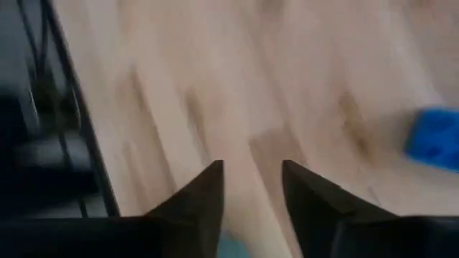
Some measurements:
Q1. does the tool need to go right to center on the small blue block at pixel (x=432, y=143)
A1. yes

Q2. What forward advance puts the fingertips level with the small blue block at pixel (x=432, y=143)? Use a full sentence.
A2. Measured along the approach axis, the fingertips are short of the small blue block at pixel (x=432, y=143) by 3.8 cm.

